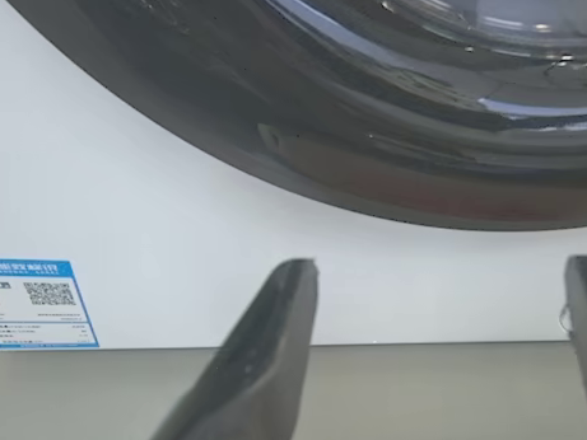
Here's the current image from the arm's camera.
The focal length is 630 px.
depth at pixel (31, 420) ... 0.507 metres.
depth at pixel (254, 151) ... 0.297 metres.
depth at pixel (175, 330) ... 0.493 metres.
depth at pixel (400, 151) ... 0.295 metres.
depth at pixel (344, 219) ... 0.388 metres.
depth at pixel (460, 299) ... 0.466 metres.
